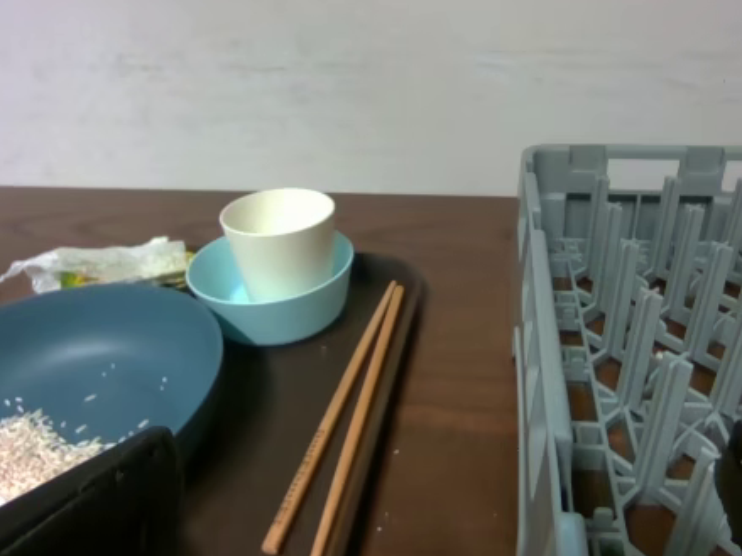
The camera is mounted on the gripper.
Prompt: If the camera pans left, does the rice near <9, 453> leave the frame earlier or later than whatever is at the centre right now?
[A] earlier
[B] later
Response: B

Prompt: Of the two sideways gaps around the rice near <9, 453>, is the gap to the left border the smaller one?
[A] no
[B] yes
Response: B

